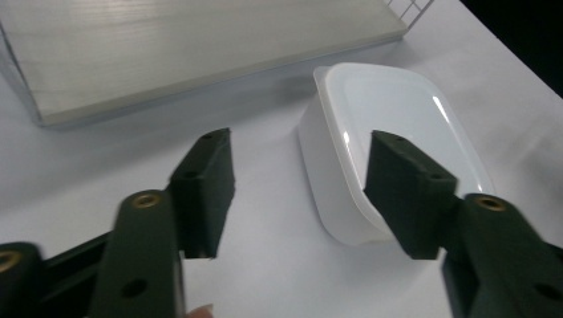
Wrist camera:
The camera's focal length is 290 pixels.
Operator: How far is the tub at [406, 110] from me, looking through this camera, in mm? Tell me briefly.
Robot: In this image, the depth of the tub at [406, 110] is roughly 205mm.
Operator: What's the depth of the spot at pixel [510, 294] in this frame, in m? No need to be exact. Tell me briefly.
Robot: The depth of the spot at pixel [510, 294] is 0.05m.
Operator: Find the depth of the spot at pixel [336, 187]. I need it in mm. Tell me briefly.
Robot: The z-distance from the camera to the spot at pixel [336, 187] is 182mm.
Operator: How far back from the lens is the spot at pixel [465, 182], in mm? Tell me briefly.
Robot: The depth of the spot at pixel [465, 182] is 190mm.
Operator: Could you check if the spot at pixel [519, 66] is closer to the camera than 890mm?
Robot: Yes
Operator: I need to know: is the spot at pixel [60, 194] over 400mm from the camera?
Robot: No
